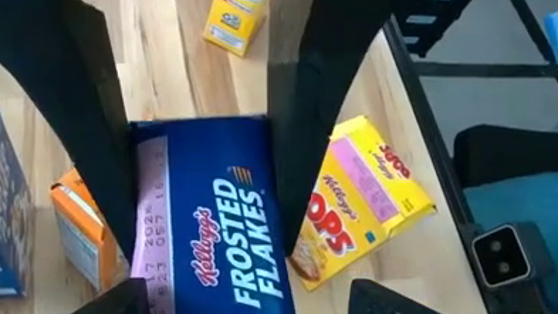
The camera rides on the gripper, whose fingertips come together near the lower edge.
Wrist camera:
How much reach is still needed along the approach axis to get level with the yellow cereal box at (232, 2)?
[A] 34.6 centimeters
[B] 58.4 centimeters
A
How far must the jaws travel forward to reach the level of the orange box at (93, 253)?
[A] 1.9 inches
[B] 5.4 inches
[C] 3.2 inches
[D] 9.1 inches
B
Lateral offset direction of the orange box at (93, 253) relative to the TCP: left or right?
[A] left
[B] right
A
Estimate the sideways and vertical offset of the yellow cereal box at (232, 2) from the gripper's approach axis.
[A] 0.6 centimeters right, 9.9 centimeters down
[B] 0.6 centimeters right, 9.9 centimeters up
B
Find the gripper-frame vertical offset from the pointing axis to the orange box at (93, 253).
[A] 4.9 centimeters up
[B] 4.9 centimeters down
B
